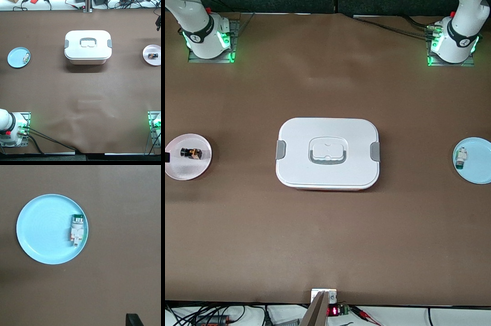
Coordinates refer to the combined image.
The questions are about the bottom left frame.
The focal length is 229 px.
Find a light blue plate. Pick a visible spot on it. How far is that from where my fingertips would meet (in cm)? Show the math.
Where the fingertips would meet: pixel (59, 319), depth ≈ 16.4 cm
Light blue plate: pixel (43, 231), depth ≈ 59.8 cm
Ahead = object depth − fingertip depth = 59.8 − 16.4 = 43.4 cm
Right of the fingertips ≈ -6.9 cm
Down from the fingertips ≈ -6.6 cm
Straight-line distance = √(ahead² + right² + down²) = √(43.4² + (-6.9)² + (-6.6)²) = 44.4 cm
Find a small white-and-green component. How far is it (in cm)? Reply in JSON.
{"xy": [77, 231], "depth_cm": 57.0}
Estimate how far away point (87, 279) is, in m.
0.63
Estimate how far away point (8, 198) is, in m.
0.58
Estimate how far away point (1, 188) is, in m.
0.57
